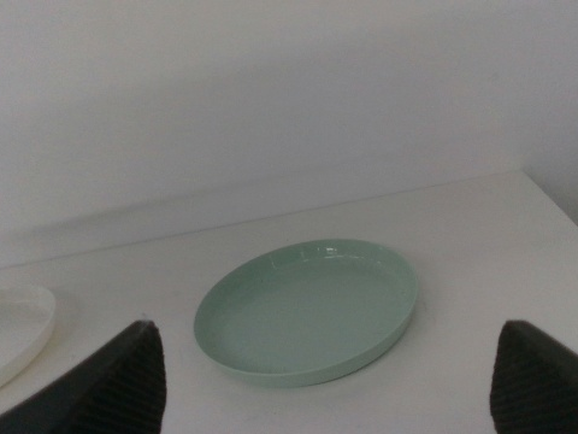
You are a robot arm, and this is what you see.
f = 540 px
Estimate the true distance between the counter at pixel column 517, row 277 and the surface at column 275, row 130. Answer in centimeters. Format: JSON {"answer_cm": 29.9}
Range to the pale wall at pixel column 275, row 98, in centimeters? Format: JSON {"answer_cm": 59.2}
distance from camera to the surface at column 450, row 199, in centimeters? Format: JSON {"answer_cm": 60.0}
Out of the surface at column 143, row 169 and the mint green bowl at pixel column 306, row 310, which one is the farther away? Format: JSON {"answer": "surface at column 143, row 169"}
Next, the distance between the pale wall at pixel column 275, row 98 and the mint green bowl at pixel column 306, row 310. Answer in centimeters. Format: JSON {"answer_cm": 25.0}
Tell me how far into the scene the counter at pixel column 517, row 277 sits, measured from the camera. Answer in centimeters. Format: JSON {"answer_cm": 44.0}
